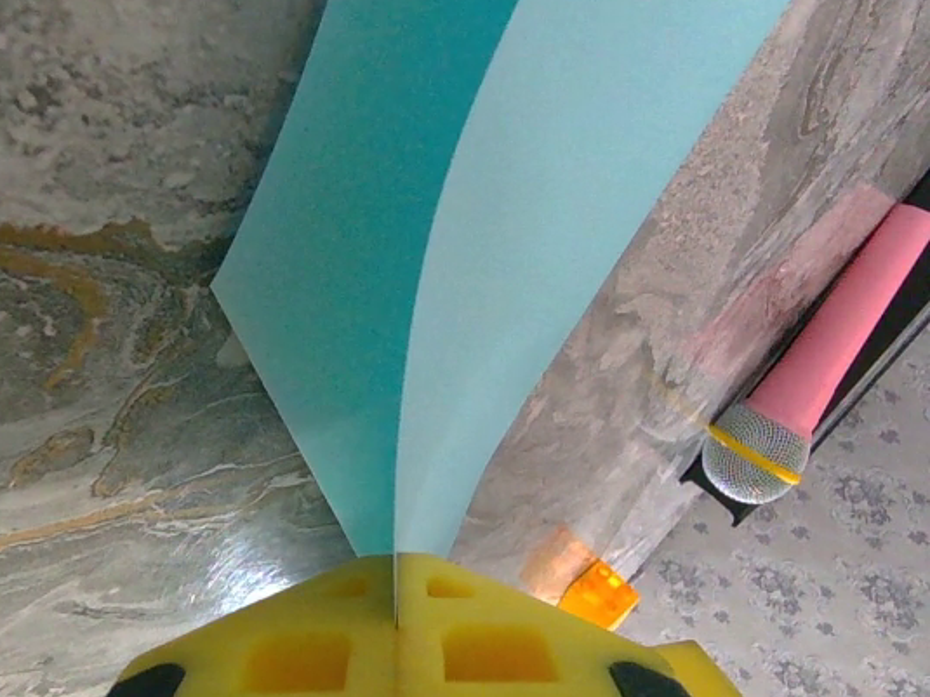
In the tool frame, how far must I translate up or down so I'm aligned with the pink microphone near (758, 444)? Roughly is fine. Move 14 cm down.
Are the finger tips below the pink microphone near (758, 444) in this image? Yes.
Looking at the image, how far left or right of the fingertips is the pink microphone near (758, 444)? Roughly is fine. Around 20 cm right.
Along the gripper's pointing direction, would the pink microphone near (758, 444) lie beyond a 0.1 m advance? Yes
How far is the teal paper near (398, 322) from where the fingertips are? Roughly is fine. Estimated at 4 cm.
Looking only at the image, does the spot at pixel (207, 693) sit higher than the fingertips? No.
